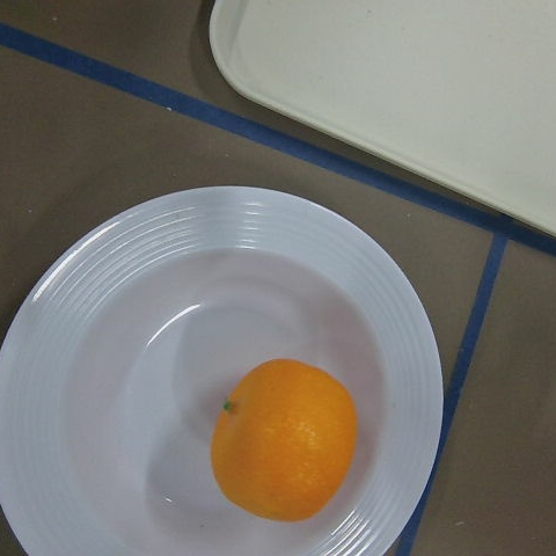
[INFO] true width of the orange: 6.6 cm
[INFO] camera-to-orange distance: 23.6 cm
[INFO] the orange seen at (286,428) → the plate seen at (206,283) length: 8.2 cm
